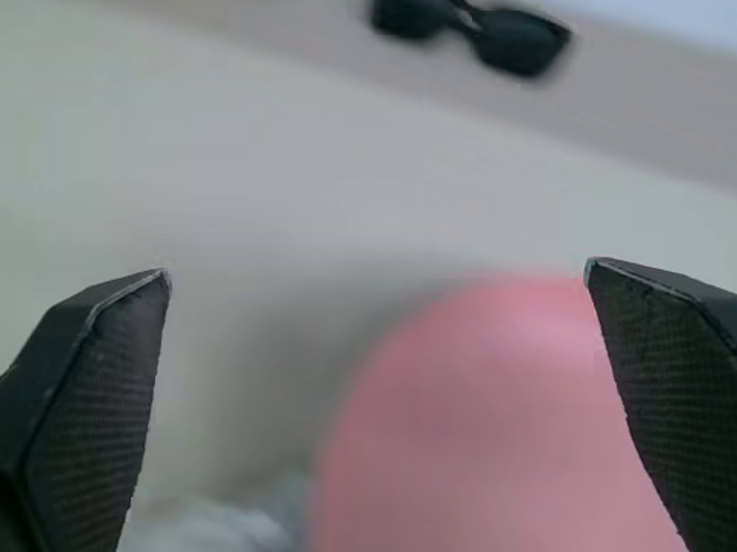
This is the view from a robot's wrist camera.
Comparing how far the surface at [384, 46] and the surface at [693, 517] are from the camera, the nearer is the surface at [693, 517].
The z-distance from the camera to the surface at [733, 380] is 0.07 metres.
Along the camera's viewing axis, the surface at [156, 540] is 0.16 metres out.
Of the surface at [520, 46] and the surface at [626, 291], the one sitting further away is the surface at [520, 46].
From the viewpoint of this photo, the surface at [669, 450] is 0.08 metres away.
